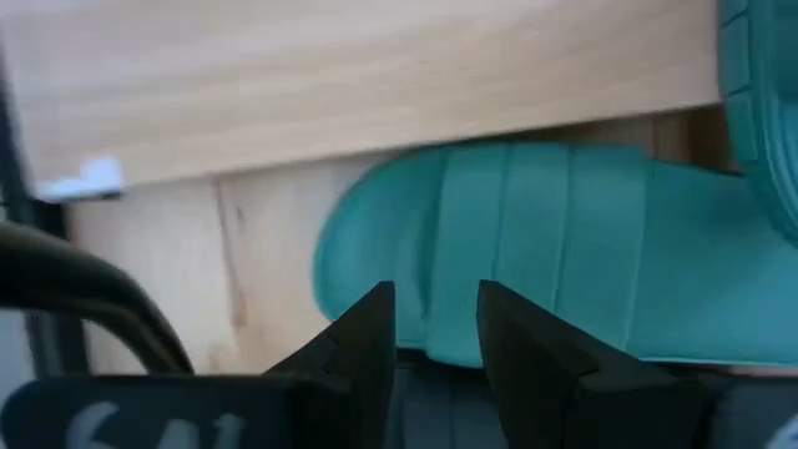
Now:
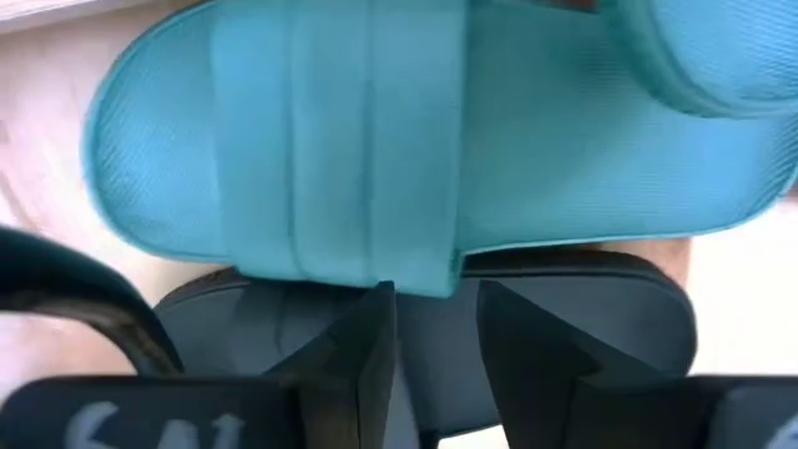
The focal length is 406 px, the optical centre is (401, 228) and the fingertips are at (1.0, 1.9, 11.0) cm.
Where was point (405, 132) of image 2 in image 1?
[596, 260]
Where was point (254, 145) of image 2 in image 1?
[466, 258]
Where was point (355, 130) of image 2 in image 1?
[554, 255]
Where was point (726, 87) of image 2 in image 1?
out of view
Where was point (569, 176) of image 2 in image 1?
[707, 304]
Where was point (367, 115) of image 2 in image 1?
[565, 245]
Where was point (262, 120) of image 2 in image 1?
[476, 241]
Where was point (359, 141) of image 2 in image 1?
[556, 264]
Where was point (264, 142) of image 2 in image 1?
[475, 257]
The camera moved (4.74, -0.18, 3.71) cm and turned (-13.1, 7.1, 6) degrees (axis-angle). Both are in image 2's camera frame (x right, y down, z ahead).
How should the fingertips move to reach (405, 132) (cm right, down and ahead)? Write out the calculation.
In image 1: (596, 260)
Lens distortion: small
Corrected for the turn = (596, 260) rotated by (13.1, -7.1, -6) degrees = (537, 150)
Disparity in x = 537 - 405 = 132 px
Pixels from centre = 537 - 401 = 136 px
Depth = (focal length * move right - pixels from centre * move ahead) / disparity = (406 * 4.74 - 136 * 3.71) / 132 = (1924.44 - 504.56) / 132 = 1419.88 / 132 = 10.8 cm
Right of the camera = (x - centre x) * depth / focal length = (405 - 401) * 10.8 / 406 = 0.1 cm
Down from the camera = (y - centre y) * depth / focal length = (132 - 228) * 10.8 / 406 = -2.6 cm
From the fingertips = (right, down, depth) - fingertips = (0.1, -2.6, 10.8) - (1.0, 1.9, 11.0) = (-0.9, -4.5, -0.2) cm
Is that point where the fingertips would close? no
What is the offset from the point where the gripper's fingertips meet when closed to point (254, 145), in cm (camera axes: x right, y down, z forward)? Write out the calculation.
In image 1: (466, 258)
Lens distortion: small
Corrected for the turn = (466, 258) rotated by (13.1, -7.1, -6) degrees = (413, 161)
Disparity in x = 413 - 254 = 159 px
Pixels from centre = 413 - 401 = 12 px
Depth = (focal length * move right - pixels from centre * move ahead) / disparity = (406 * 4.74 - 12 * 3.71) / 159 = (1924.44 - 44.52) / 159 = 1879.92 / 159 = 11.8 cm
Right of the camera = (x - centre x) * depth / focal length = (254 - 401) * 11.8 / 406 = -4.3 cm
Down from the camera = (y - centre y) * depth / focal length = (145 - 228) * 11.8 / 406 = -2.4 cm
From the fingertips = (right, down, depth) - fingertips = (-4.3, -2.4, 11.8) - (1.0, 1.9, 11.0) = (-5.3, -4.3, 0.8) cm
Is that point where the fingertips would close? no
